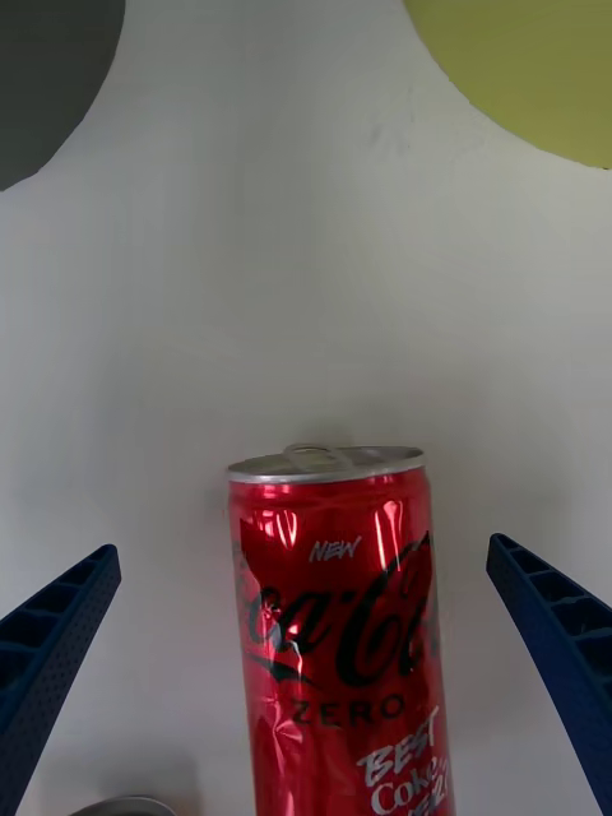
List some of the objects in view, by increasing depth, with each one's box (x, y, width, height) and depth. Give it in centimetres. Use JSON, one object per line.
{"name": "red coca-cola can", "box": [229, 445, 225, 371], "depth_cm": 10.7}
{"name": "yellow-green round object", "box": [405, 0, 207, 168], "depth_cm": 13.1}
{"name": "dark gray round object", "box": [0, 0, 125, 190], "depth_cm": 14.2}

